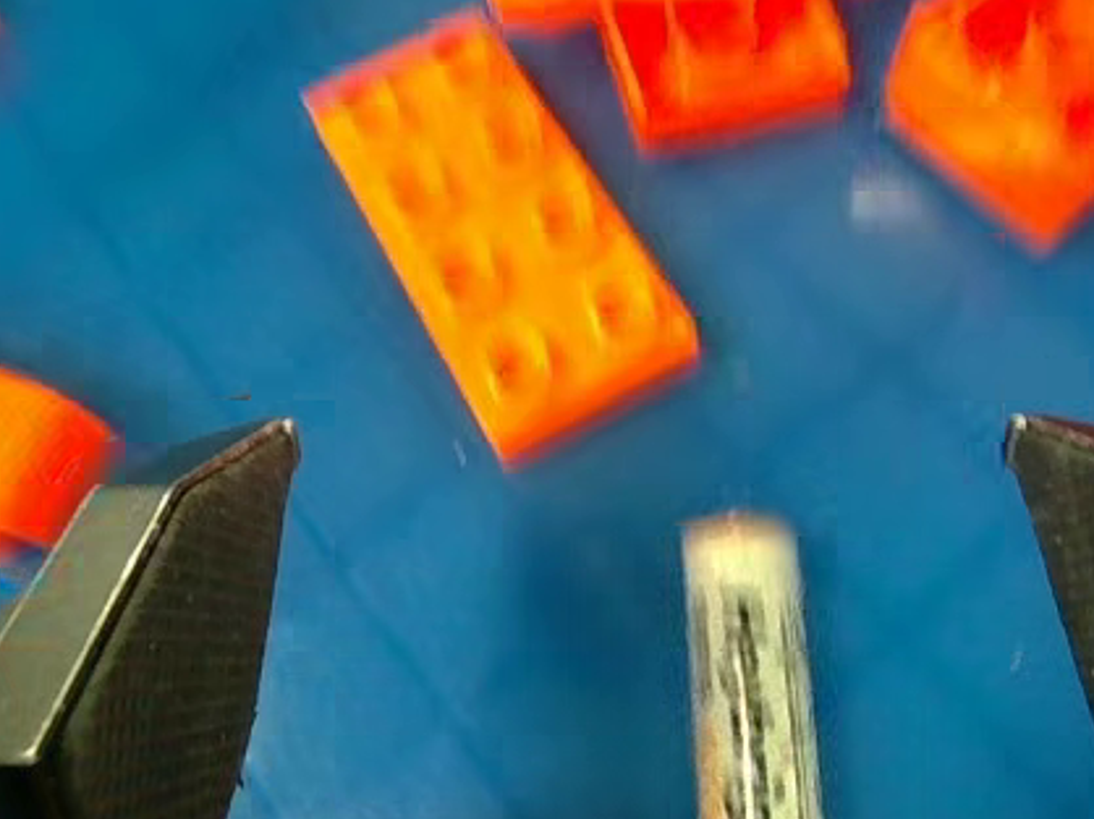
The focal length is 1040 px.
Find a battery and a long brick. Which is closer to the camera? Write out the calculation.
Battery: at (757, 775), depth ≈ 12.1 cm
Long brick: at (506, 236), depth ≈ 14.8 cm
Comparison: 12.1 < 14.8
Answer: battery
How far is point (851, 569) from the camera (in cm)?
13.5
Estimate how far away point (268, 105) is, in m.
0.175
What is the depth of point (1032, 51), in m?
0.145
